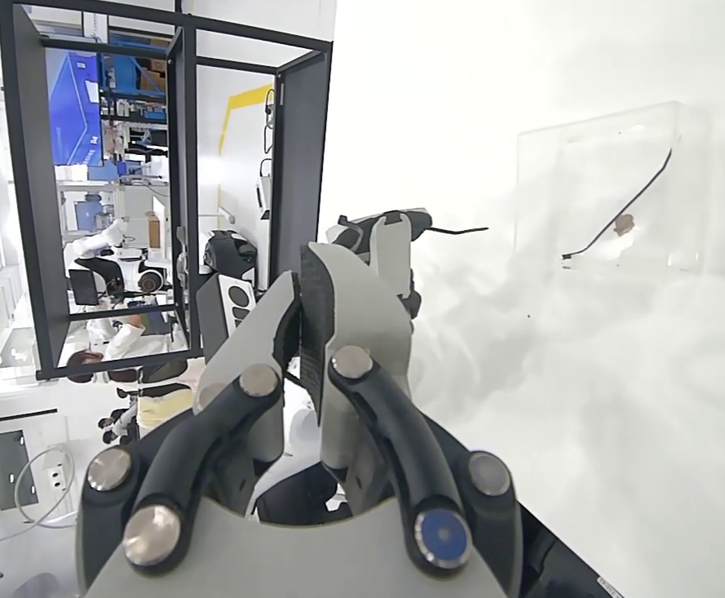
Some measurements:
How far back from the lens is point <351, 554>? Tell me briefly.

Along the camera's viewing axis, point <351, 554> is 2.5 in out.

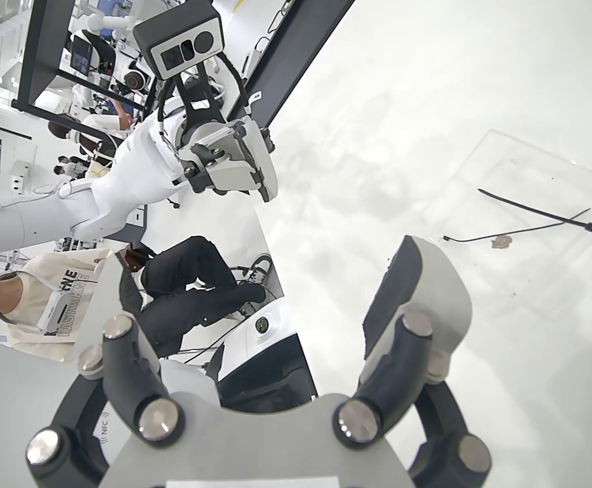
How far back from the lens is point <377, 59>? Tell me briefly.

Along the camera's viewing axis, point <377, 59> is 13.6 in out.

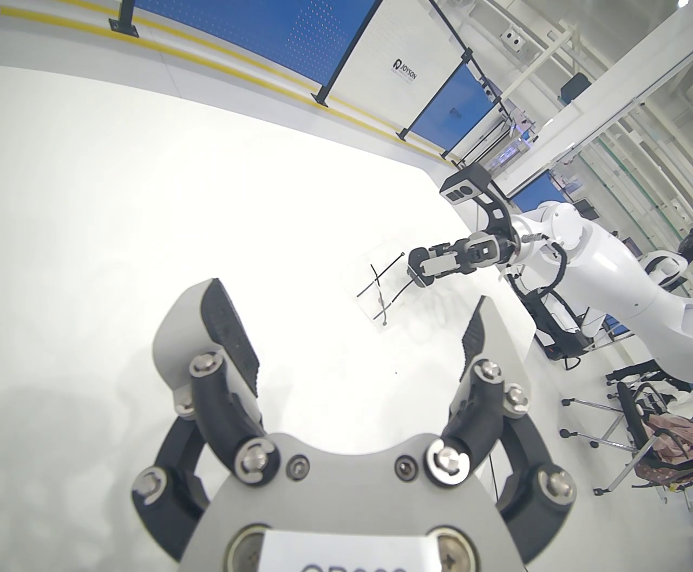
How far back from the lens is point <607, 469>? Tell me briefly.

Along the camera's viewing axis, point <607, 469> is 70.3 in out.

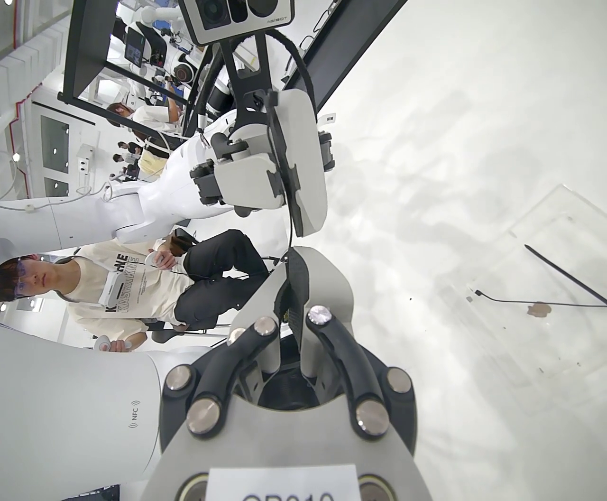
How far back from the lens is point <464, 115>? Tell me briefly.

Along the camera's viewing axis, point <464, 115> is 8.5 in out.

